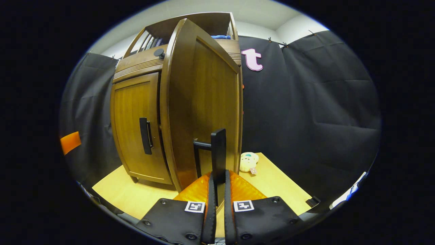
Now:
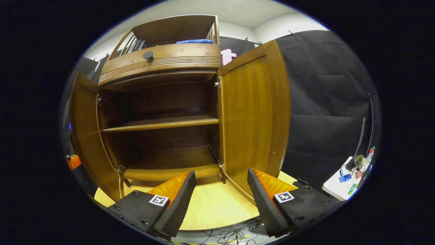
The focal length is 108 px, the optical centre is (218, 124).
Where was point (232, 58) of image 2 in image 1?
[257, 58]
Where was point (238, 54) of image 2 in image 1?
[262, 54]
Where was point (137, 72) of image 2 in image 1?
[150, 70]
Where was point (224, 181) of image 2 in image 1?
hidden
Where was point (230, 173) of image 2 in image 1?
hidden
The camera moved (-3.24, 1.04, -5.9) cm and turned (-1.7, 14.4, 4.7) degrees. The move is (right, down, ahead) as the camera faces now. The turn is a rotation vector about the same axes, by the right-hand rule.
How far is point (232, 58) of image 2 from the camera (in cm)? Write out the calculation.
In image 1: (257, 58)
Lens distortion: too large to triangulate
Depth ≈ 87.1 cm
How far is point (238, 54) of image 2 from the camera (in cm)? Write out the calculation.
In image 1: (262, 54)
Lens distortion: too large to triangulate
Depth ≈ 87.6 cm
